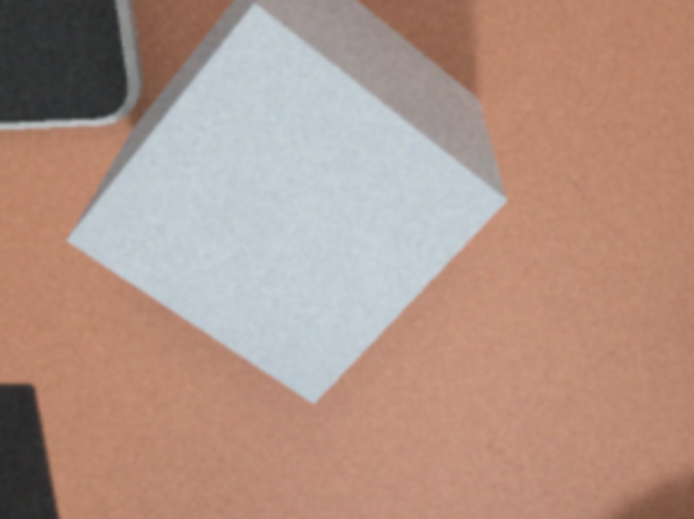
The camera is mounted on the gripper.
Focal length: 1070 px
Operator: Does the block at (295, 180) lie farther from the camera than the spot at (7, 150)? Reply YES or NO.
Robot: NO
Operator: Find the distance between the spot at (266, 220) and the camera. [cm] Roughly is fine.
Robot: 20
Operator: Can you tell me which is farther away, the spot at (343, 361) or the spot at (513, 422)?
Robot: spot at (513, 422)
